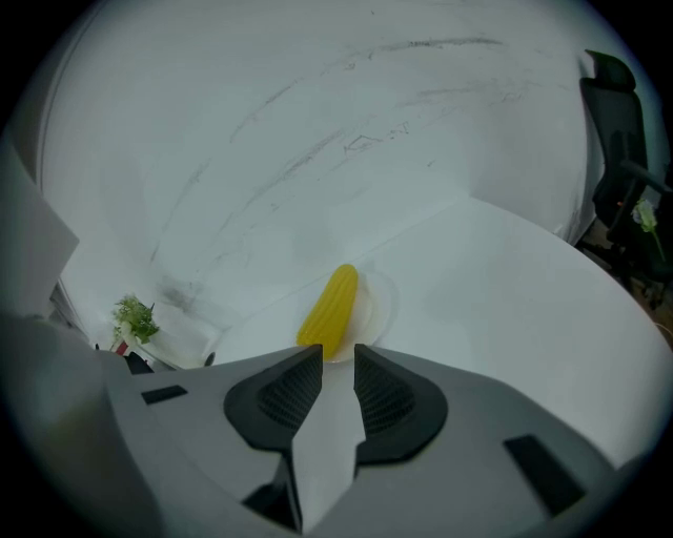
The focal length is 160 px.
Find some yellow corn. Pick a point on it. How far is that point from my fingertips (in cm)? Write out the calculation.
Where the fingertips would meet: at (327, 342), depth ≈ 10.7 cm
Yellow corn: at (326, 324), depth ≈ 19.3 cm
Ahead = object depth - fingertip depth = 19.3 - 10.7 = 8.6 cm
Right of the fingertips ≈ -0.7 cm
Down from the fingertips ≈ 1.8 cm
Straight-line distance = √(ahead² + right² + down²) = √(8.6² + (-0.7)² + 1.8²) = 8.8 cm
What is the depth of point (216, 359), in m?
0.365
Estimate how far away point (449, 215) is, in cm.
26.1
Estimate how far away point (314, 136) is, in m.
0.205
